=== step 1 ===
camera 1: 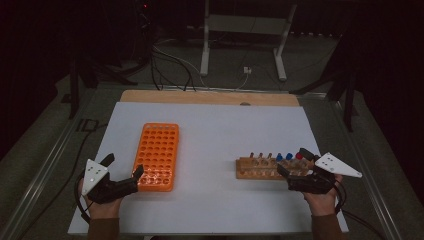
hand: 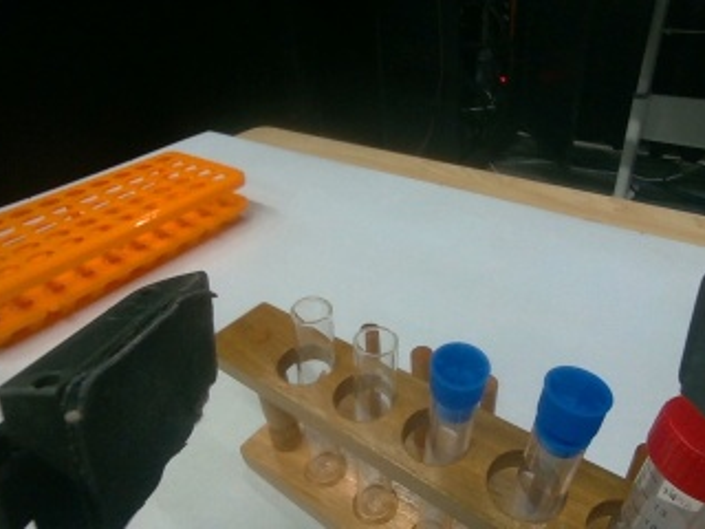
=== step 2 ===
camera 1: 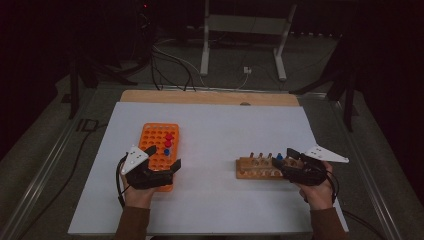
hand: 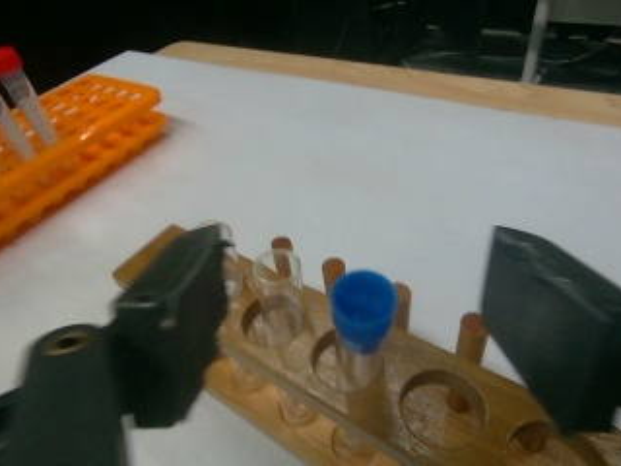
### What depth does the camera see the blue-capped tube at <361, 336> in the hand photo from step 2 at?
10.3 cm from the camera.

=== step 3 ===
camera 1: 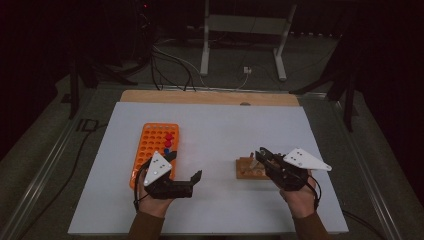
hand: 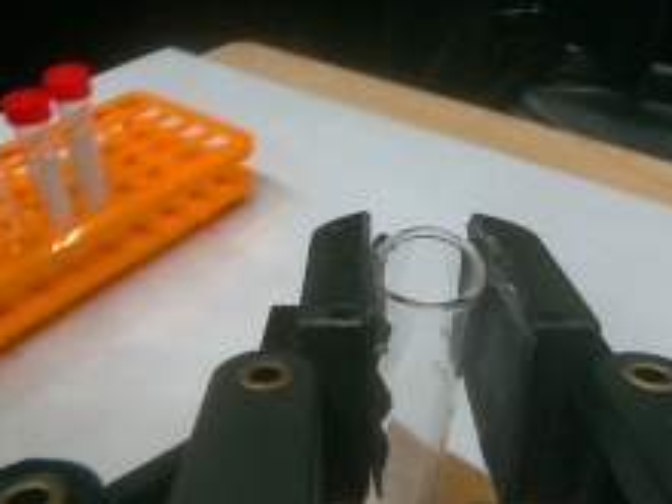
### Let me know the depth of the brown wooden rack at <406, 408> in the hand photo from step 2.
The brown wooden rack at <406, 408> in the hand photo from step 2 sits about 12.2 cm away.

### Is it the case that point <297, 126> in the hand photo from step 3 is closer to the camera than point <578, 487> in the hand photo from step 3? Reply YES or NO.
NO

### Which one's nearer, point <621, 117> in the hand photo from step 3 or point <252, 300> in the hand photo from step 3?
point <252, 300> in the hand photo from step 3

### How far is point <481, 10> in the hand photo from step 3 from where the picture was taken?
The camera is 158.1 cm from point <481, 10> in the hand photo from step 3.

